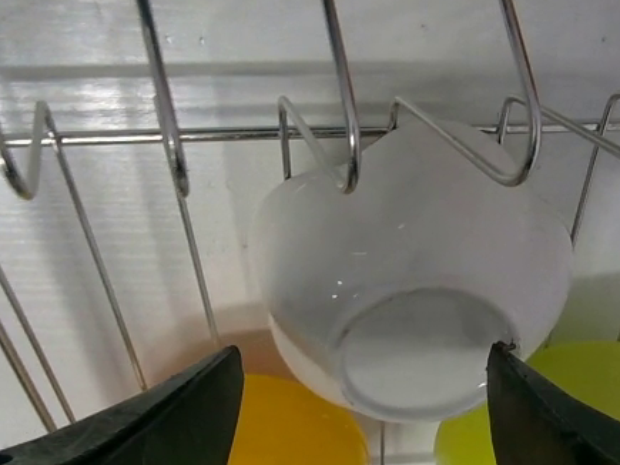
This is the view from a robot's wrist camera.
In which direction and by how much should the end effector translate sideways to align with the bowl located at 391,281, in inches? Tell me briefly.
Just about 0.3 inches to the right.

